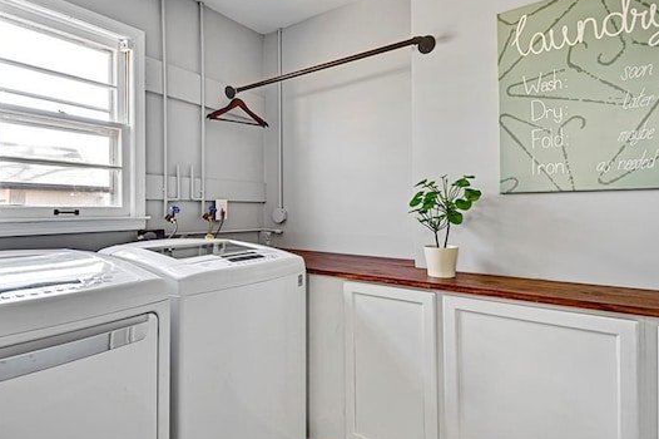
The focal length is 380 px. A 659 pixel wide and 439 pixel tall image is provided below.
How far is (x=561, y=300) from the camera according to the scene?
1329 mm

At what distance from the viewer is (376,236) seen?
7.88 ft

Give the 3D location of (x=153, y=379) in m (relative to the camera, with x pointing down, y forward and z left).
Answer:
(0.52, 1.20, 0.57)

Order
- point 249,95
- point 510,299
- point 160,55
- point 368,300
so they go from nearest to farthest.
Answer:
point 510,299
point 368,300
point 160,55
point 249,95

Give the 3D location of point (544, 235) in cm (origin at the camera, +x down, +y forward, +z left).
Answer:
(7, 168, -94)

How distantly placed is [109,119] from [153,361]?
4.48ft

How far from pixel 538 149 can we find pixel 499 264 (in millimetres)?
538

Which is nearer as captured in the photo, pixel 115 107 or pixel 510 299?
pixel 510 299

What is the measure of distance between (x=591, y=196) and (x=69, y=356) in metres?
1.93

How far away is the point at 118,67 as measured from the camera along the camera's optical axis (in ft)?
6.47

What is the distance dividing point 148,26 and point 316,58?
109cm

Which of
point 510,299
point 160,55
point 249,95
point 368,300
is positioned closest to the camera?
point 510,299

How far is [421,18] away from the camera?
201 centimetres

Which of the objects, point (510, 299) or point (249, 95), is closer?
point (510, 299)

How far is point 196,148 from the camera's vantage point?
2.38 m

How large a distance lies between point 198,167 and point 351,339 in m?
1.43

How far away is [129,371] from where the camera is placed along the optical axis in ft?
3.71

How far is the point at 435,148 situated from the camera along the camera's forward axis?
1967mm

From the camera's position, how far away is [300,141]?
274 centimetres

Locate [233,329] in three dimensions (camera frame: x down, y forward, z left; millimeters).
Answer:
(434, 1479, 381)

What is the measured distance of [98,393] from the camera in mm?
1054

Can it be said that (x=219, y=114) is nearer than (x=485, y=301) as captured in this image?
No

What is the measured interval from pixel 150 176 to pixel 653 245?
7.77 feet
